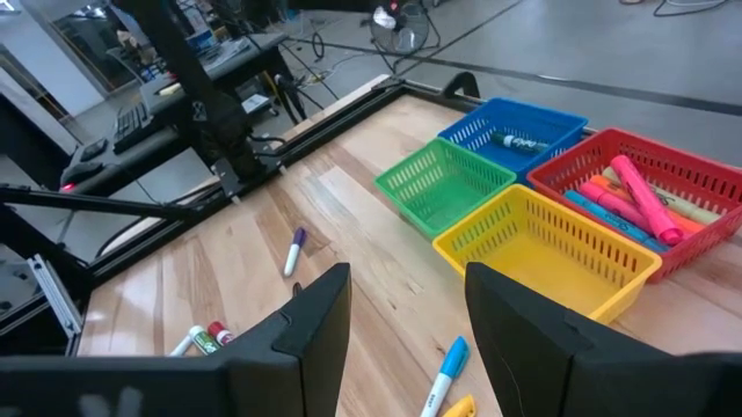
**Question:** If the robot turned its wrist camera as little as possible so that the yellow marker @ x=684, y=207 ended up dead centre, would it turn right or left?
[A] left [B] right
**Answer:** B

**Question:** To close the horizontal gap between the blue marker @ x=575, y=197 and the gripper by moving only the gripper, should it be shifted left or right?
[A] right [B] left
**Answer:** A

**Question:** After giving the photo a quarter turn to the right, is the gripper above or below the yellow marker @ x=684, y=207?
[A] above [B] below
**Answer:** A

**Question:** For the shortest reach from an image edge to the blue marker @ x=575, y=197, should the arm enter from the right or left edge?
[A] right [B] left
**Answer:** A

